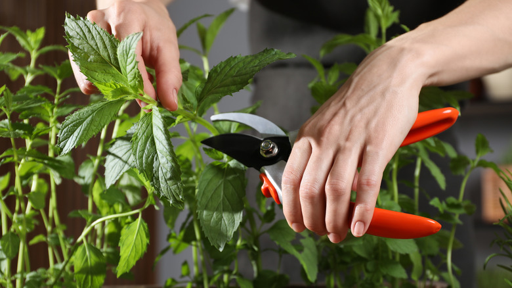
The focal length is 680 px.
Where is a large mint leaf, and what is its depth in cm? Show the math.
Position in the image: (157, 156)
Opposite edges: (144, 116), (176, 206)
Apparent size = sqrt((176 - 144)^2 + (206 - 116)^2) = 96 px
True size ≈ 6.8 cm
Distance = focal length * true size / apparent size = 680 * 6.8 / 96 = 48.2 cm
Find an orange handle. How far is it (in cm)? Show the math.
Position in the image: (398, 224)
Opposite edges: (350, 217), (439, 229)
Apparent size = sqrt((439 - 350)^2 + (229 - 217)^2) = 90 px
True size ≈ 6.7 cm
Distance = focal length * true size / apparent size = 680 * 6.7 / 90 = 50.6 cm
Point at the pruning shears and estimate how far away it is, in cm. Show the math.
Position in the image: (280, 151)
Opposite edges: (205, 139), (440, 224)
Apparent size = sqrt((440 - 205)^2 + (224 - 139)^2) = 250 px
True size ≈ 20.9 cm
Distance = focal length * true size / apparent size = 680 * 20.9 / 250 = 56.8 cm
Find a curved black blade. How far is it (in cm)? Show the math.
Position in the image: (249, 148)
Opposite edges: (201, 142), (289, 154)
Apparent size = sqrt((289 - 201)^2 + (154 - 142)^2) = 89 px
True size ≈ 7.6 cm
Distance = focal length * true size / apparent size = 680 * 7.6 / 89 = 58.1 cm
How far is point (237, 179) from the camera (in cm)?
57.7
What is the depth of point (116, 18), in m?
0.56
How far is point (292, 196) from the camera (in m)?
0.52
